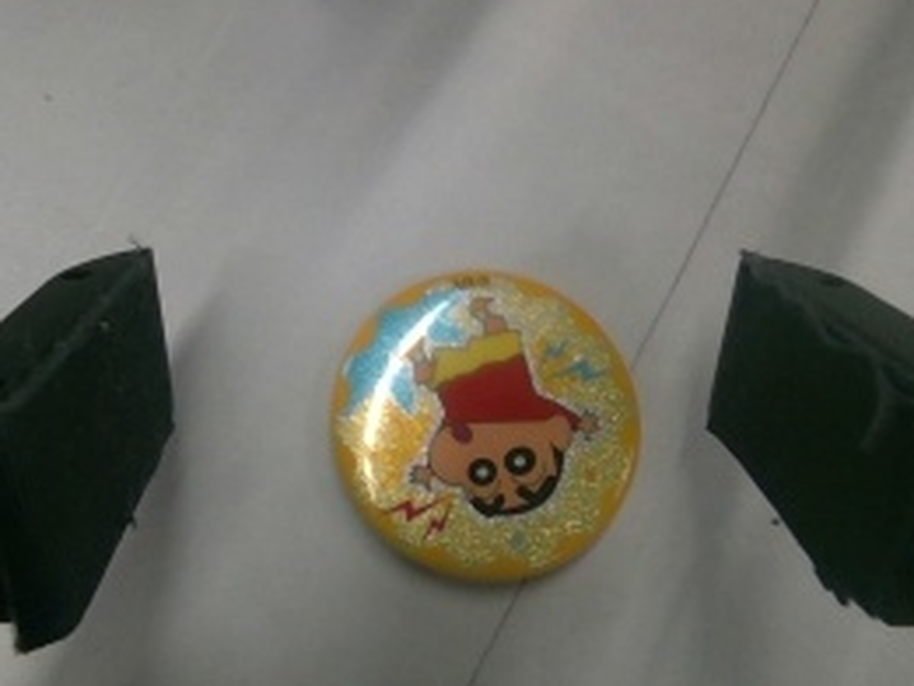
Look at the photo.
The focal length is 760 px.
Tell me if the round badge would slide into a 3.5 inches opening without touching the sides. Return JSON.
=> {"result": true}
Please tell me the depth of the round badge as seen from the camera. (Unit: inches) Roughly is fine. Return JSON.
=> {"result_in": 4}
